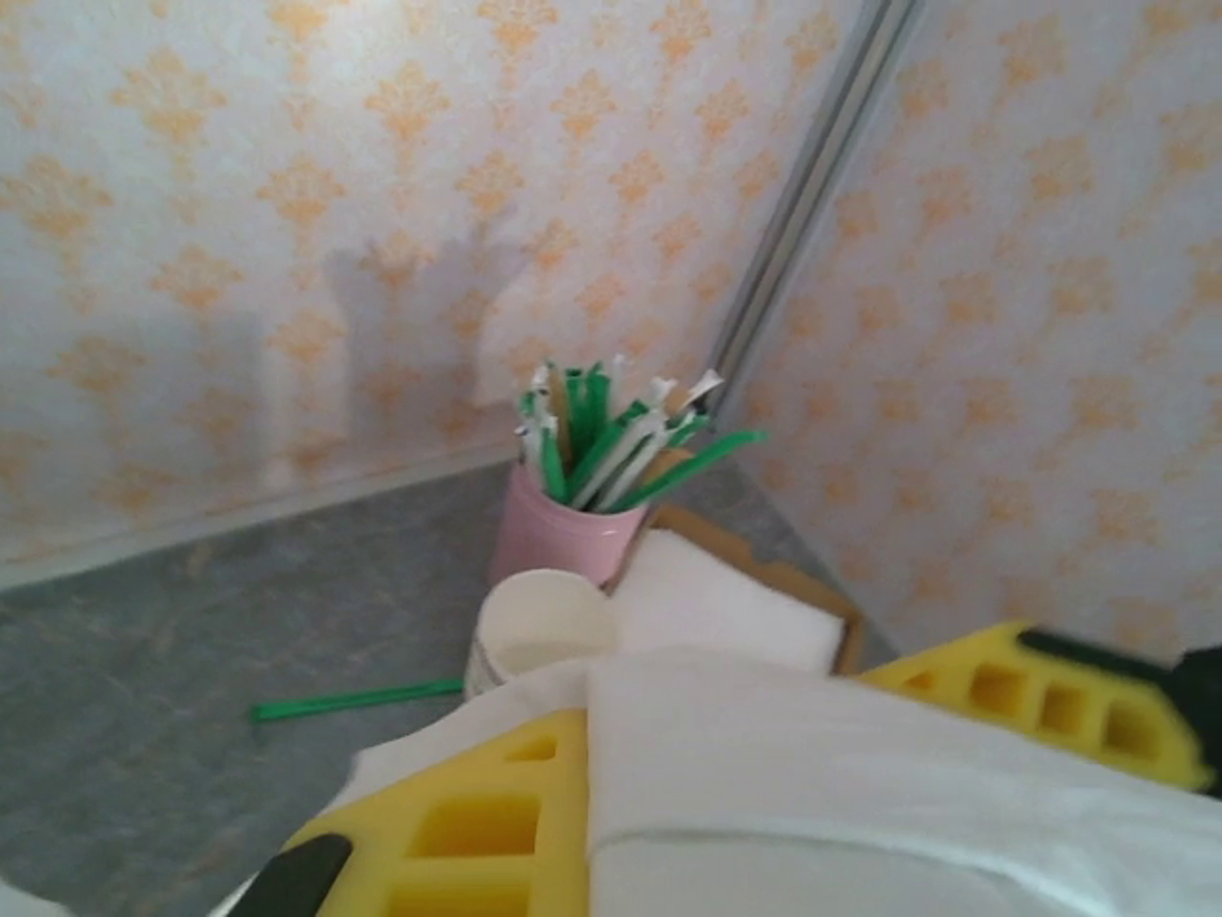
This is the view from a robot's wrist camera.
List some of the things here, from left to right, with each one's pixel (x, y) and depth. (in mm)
- green straw: [268, 711]; 540 mm
- white paper cup: [531, 619]; 453 mm
- pink cup: [537, 532]; 569 mm
- green straw: [550, 457]; 518 mm
- green straw: [575, 381]; 578 mm
- green straw: [596, 383]; 587 mm
- green straw: [713, 453]; 536 mm
- brown cardboard box: [726, 547]; 711 mm

